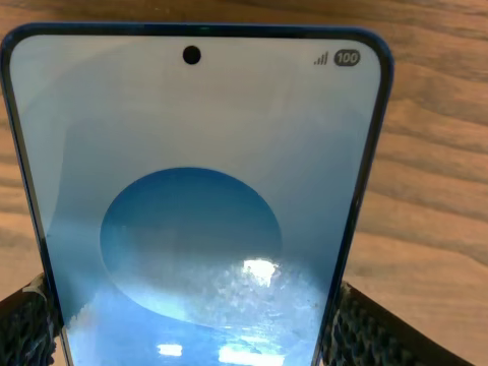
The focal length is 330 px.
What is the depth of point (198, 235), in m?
0.083
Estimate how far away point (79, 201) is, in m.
0.080
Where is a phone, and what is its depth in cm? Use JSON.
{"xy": [196, 127], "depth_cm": 7.2}
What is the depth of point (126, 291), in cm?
9.0
